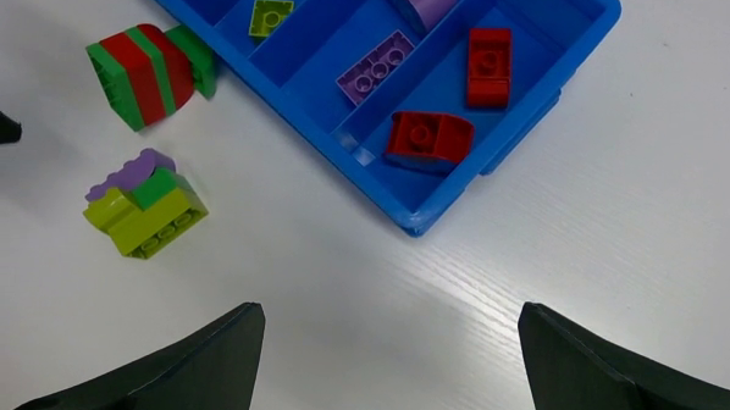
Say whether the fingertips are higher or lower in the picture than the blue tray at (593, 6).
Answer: lower
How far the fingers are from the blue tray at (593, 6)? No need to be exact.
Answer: approx 266 mm
